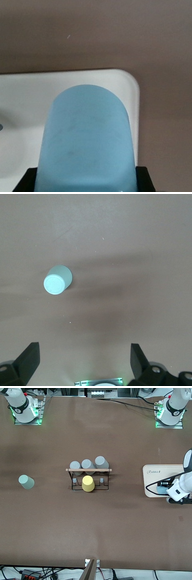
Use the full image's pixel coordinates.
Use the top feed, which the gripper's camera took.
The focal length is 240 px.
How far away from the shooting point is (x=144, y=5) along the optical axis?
0.916 ft

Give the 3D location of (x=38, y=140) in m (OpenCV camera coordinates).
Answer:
(-0.082, 0.063, 0.344)

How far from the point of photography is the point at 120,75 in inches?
12.20

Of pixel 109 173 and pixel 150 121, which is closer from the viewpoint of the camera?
pixel 109 173

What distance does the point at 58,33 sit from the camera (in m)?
0.289

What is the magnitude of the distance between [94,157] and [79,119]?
33 mm

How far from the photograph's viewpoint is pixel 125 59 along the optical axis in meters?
0.304

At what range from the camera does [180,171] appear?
0.379 metres

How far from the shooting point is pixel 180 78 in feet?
1.042

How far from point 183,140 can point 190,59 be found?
0.125m

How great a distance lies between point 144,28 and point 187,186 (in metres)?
0.271

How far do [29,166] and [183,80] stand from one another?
0.837 ft

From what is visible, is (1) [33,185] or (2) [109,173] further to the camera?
(1) [33,185]

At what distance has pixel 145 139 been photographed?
352 millimetres

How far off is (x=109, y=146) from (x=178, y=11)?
8.49 inches

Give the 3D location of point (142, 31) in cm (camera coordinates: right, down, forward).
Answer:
(5.8, -8.1, 29.1)

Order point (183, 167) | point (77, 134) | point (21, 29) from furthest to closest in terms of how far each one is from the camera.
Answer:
1. point (183, 167)
2. point (21, 29)
3. point (77, 134)

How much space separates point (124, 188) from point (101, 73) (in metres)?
0.199

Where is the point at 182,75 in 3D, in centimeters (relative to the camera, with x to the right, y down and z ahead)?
(11.6, -2.8, 31.6)

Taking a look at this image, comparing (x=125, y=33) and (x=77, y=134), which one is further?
(x=125, y=33)

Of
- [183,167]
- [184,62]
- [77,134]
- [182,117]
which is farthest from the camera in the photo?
[183,167]

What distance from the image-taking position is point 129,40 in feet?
0.968

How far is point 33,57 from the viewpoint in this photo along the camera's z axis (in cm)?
29.9
